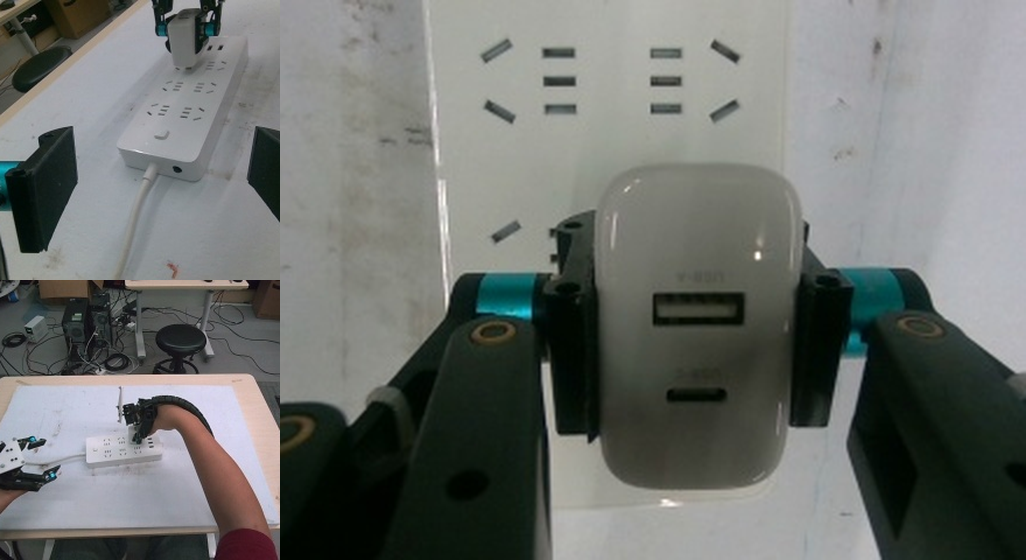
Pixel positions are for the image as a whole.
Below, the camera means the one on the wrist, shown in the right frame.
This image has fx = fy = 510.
depth reading for the white charger @ <696, 339>:
65 millimetres.
the point at <906, 113>/the point at <463, 124> farther from lens:
The point at <906, 113>.
the point at <1008, 92> z distance from camera:
161 millimetres.
the point at <666, 120> camera distance:
123 millimetres.
the point at <978, 272> depth (from camera):
170 millimetres.
depth to the point at <999, 512>:
43 millimetres.
the point at <833, 255> distance from lens:
164 millimetres.
measured distance the white charger @ <696, 339> to the point at <833, 255>:
113 millimetres.
